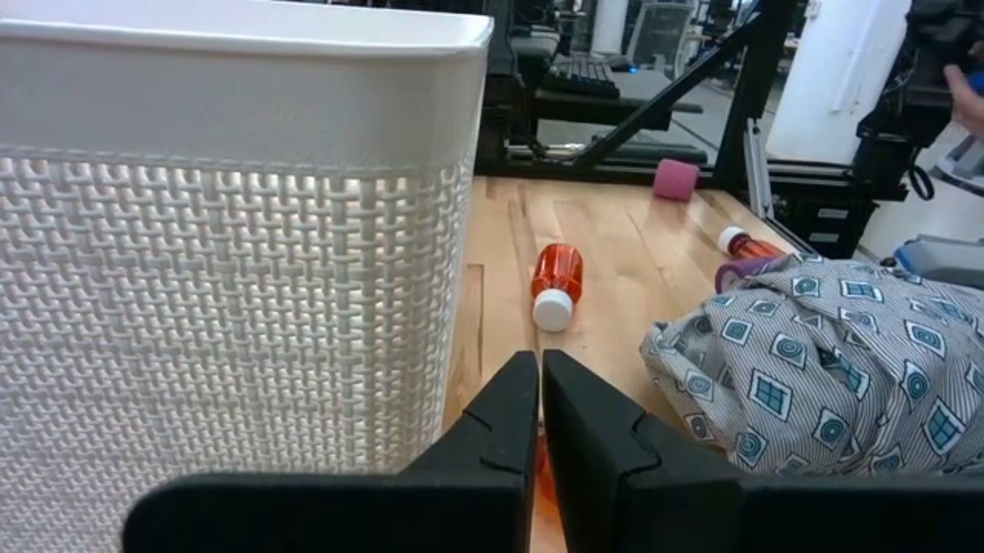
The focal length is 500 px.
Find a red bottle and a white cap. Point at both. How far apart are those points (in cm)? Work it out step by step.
Red bottle: at (558, 275), depth ≈ 41.2 cm
White cap: at (551, 304), depth ≈ 37.9 cm
Difference in the image plane ≈ 2.5 cm
Depth difference = 41.2 − 37.9 = 3.3 cm
Total distance = √(difference in the image plane² + depth difference²) = √(2.5² + 3.3²) = 4.1 cm
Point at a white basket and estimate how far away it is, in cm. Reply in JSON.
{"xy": [237, 132], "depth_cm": 10.3}
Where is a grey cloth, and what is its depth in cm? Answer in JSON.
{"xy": [818, 374], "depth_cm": 23.4}
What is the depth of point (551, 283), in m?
0.403
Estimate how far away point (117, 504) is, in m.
0.163
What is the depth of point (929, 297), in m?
0.261
